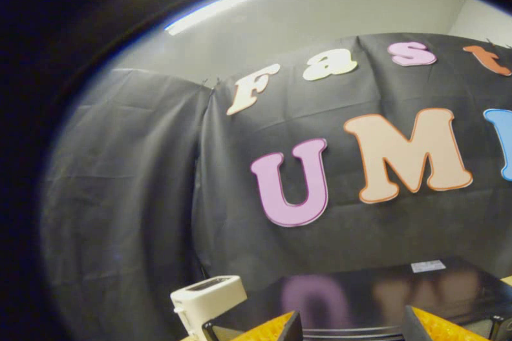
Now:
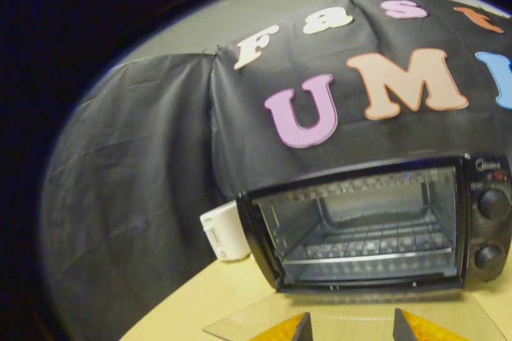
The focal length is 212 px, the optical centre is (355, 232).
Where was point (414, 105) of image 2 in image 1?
[414, 186]
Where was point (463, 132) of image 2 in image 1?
[464, 213]
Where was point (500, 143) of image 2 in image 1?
[502, 223]
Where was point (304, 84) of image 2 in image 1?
[295, 149]
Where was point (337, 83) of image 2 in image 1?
[331, 152]
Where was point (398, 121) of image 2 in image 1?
[395, 203]
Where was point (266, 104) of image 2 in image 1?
[253, 167]
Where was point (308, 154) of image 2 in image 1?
[292, 234]
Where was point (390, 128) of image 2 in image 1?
[386, 212]
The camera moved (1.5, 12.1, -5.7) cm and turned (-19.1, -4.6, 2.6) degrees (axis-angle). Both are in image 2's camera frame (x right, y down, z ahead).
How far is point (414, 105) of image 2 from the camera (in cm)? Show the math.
In image 1: (414, 186)
Lens distortion: too large to triangulate
Depth: about 55.5 cm
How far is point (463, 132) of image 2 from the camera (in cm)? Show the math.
In image 1: (464, 213)
Lens distortion: too large to triangulate
Depth: about 56.2 cm
